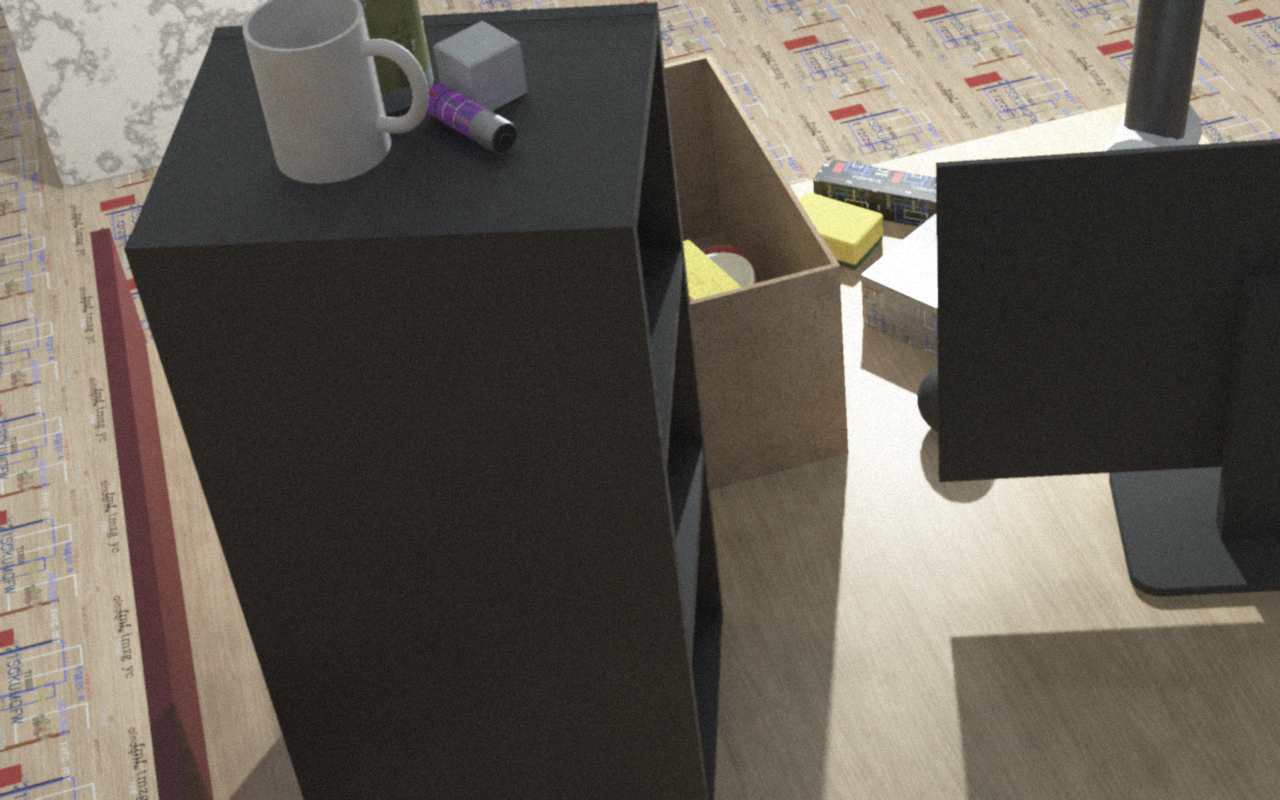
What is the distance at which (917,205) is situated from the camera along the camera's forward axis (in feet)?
7.166

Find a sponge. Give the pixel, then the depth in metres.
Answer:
[845, 228], 2.157 metres

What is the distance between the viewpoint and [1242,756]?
1.638 m

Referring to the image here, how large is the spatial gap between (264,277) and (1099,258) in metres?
0.698

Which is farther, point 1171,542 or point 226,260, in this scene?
point 1171,542

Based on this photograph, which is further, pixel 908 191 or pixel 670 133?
pixel 908 191

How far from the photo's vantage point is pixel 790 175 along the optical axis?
352.1cm

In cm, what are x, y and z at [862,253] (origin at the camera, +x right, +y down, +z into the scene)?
(23.1, -15.2, 215.7)

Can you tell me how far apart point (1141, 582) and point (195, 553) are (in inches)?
33.68

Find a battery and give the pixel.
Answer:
(471, 119)

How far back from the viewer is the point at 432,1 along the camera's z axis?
13.423 feet

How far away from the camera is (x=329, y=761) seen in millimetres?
1572

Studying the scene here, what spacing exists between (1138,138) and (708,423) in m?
0.489

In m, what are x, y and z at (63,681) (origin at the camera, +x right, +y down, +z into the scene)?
(-0.776, 0.379, 2.801)

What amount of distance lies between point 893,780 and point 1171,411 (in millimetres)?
390

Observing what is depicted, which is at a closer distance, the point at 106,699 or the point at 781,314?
the point at 781,314

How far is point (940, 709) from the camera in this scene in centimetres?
170.4

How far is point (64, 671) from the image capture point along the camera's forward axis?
281.5 centimetres

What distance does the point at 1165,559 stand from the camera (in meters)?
1.792
